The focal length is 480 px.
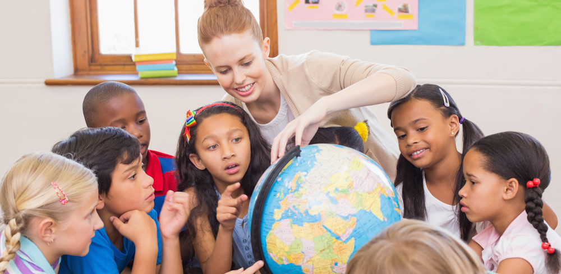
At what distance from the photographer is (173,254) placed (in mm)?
1789

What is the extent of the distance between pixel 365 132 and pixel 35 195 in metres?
1.22

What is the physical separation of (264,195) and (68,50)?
326cm

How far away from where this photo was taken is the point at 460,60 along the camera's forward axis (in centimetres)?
358

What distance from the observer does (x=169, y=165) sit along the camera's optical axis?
2557 millimetres

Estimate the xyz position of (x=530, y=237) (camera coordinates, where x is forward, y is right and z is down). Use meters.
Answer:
(1.65, 0.86, 0.34)

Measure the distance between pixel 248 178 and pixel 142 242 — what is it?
1.74 feet

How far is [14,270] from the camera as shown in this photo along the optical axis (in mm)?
1409

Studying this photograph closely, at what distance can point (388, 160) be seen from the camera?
7.25 feet

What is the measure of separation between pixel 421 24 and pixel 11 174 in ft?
9.62

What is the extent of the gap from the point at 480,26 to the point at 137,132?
2.60m

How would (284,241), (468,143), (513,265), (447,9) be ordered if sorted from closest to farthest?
(284,241)
(513,265)
(468,143)
(447,9)

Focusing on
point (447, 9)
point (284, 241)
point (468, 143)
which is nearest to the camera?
point (284, 241)

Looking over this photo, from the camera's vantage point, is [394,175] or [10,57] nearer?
[394,175]

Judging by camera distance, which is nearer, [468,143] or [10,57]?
[468,143]

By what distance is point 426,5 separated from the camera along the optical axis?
3518 mm

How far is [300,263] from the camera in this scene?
4.28 ft

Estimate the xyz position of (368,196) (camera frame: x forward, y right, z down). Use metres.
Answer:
(1.33, 0.24, 0.17)

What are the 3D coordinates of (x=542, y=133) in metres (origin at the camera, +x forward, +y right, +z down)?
(3.62, 1.98, -0.02)

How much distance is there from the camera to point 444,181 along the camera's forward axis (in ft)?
6.89

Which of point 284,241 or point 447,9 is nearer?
point 284,241

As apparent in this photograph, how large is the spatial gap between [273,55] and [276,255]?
255 cm

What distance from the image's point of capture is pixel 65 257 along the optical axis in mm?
1766
